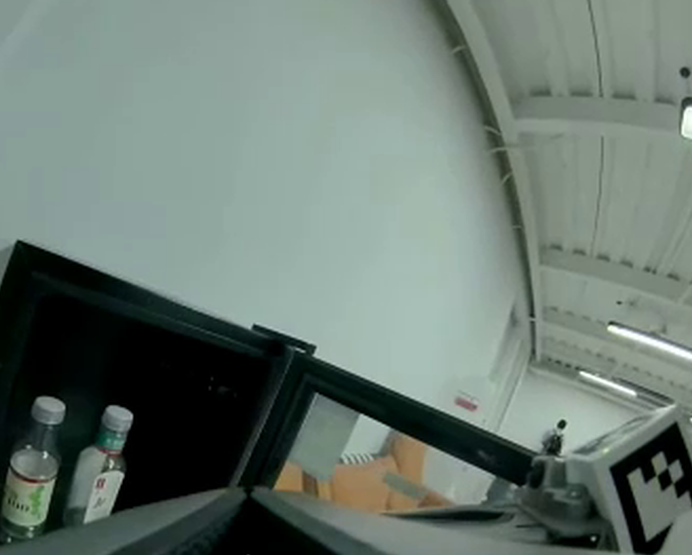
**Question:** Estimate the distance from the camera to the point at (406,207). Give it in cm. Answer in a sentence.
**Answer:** The distance between the lens and the point at (406,207) is 137 centimeters.

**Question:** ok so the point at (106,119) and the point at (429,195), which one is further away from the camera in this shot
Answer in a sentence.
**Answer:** Of the point at (106,119) and the point at (429,195), the one sitting further away is the point at (429,195).

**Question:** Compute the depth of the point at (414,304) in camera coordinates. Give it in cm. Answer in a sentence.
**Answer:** The point at (414,304) has a depth from the camera of 159 centimeters.

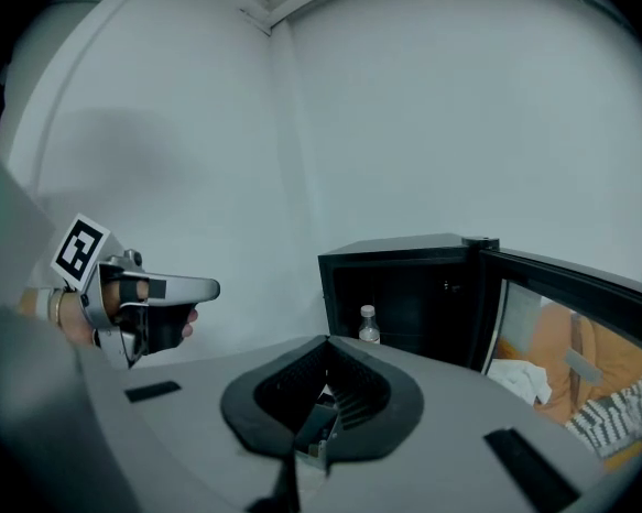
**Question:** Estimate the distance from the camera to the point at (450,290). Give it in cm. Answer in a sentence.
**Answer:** The distance between the lens and the point at (450,290) is 31 centimeters.

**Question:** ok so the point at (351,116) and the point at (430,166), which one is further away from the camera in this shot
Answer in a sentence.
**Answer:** Of the point at (351,116) and the point at (430,166), the one sitting further away is the point at (351,116).

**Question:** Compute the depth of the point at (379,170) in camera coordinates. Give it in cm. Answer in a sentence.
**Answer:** The point at (379,170) has a depth from the camera of 60 centimeters.

